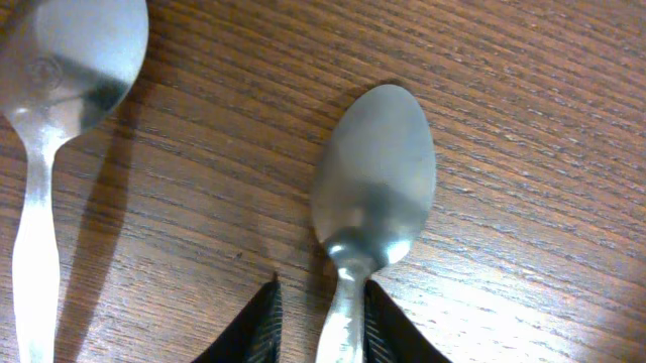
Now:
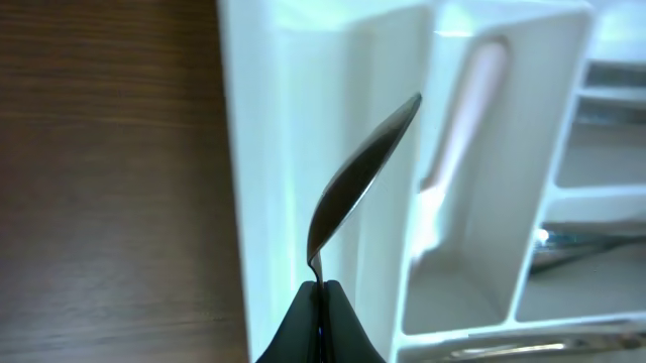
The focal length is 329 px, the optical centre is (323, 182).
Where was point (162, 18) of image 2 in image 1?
out of view
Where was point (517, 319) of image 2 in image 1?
out of view
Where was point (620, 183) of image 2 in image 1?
out of view
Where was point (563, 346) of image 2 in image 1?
out of view
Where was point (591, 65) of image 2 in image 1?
out of view
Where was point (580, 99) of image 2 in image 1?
out of view
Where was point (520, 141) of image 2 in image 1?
out of view
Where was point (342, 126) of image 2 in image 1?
out of view
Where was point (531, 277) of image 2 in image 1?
out of view
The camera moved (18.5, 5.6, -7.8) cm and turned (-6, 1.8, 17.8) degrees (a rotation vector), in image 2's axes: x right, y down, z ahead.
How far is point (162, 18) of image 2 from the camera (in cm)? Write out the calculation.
In image 1: out of view, so can't triangulate
Estimated depth ≈ 17.6 cm
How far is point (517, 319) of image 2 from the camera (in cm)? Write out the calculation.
In image 1: out of view, so can't triangulate
Estimated depth ≈ 22.6 cm
